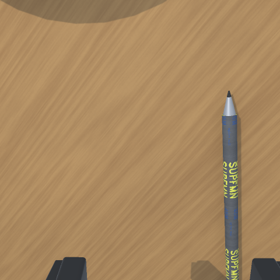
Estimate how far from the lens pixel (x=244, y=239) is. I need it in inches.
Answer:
7.4 in
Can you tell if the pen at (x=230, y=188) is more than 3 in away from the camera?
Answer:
Yep
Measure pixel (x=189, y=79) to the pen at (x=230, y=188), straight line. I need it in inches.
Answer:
2.4 in
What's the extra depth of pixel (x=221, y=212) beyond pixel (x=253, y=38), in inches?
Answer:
1.1 in
